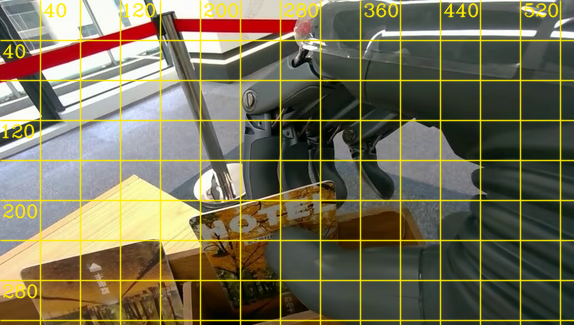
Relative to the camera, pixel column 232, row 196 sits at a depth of 1.42 metres.
